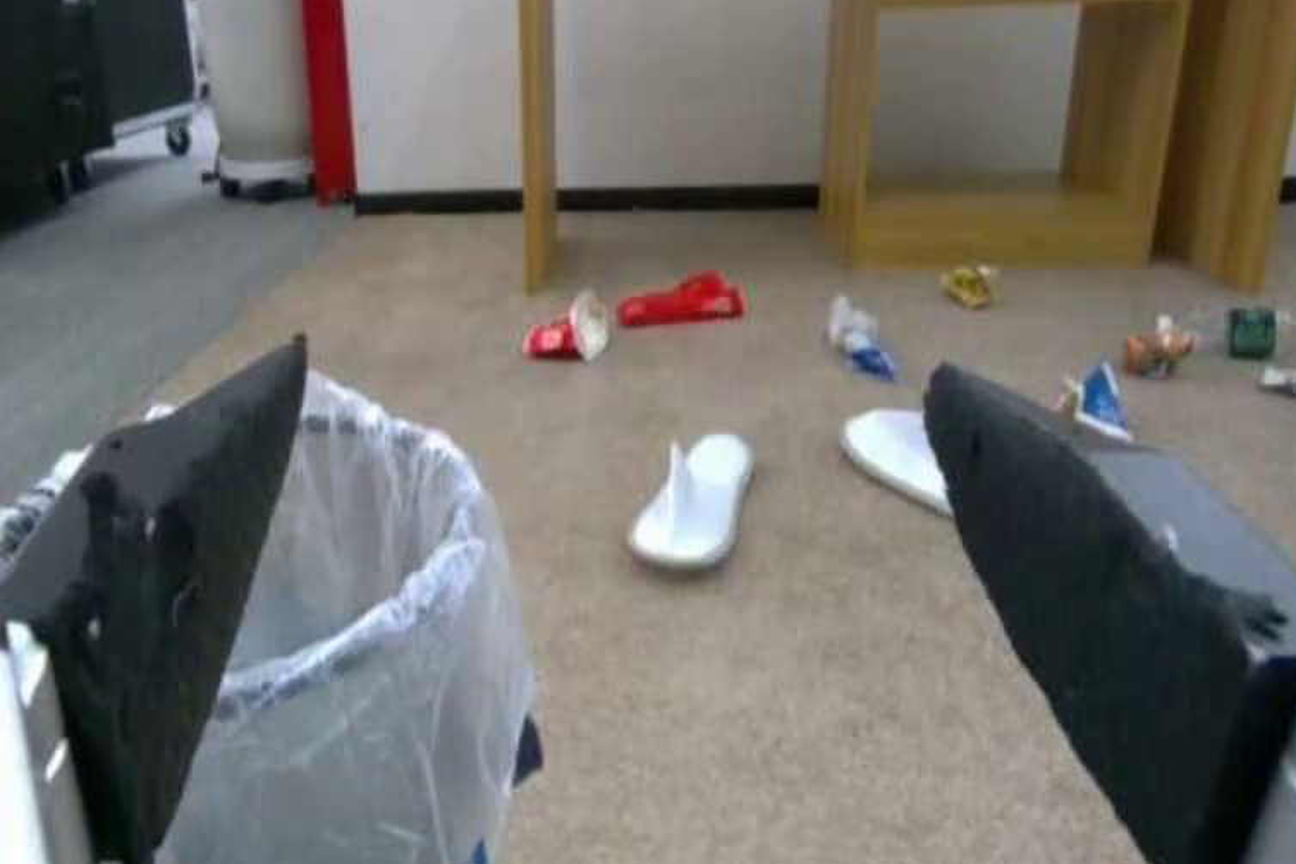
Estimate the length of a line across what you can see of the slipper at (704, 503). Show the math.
True size ~ 8.7 cm
Endpoints: (661, 489), (738, 514)
Apparent size = sqrt((738 - 661)**2 + (514 - 489)**2) = 81 px
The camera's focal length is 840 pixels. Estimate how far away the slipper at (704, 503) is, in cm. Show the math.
Distance = focal length * true size / apparent size = 840 * 8.7 / 81 = 90.2 cm
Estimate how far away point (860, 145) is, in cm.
166.8
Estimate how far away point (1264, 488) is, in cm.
96.2
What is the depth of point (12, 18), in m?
2.205
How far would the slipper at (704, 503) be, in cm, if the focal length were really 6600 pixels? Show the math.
Distance = focal length * true size / apparent size = 6600 * 8.7 / 81 = 708.9 cm
